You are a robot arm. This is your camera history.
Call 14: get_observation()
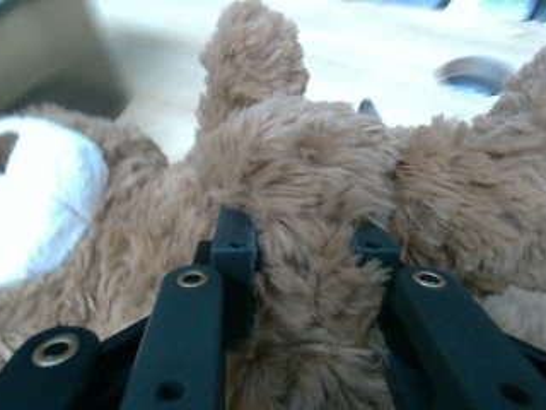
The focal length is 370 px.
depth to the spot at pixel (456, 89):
0.281 meters
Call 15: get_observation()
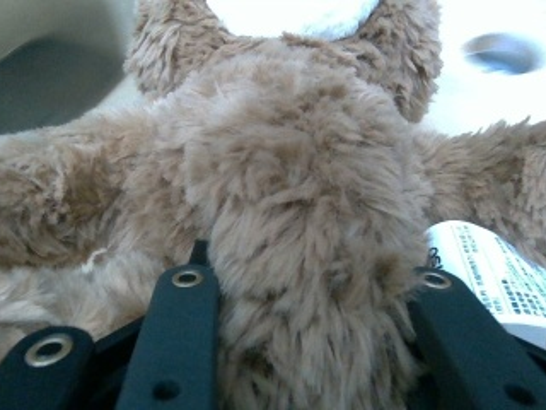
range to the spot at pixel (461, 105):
0.248 meters
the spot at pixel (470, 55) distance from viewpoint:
0.275 meters
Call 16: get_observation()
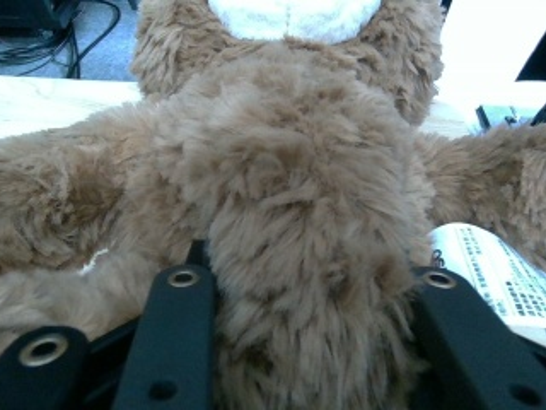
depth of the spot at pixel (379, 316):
0.071 meters
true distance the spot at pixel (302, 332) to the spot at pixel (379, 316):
0.015 meters
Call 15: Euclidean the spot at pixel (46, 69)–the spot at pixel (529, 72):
0.366 meters
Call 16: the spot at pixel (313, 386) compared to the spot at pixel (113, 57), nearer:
The spot at pixel (313, 386)
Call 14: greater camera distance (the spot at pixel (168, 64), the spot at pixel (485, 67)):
The spot at pixel (168, 64)
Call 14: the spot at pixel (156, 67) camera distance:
0.340 meters
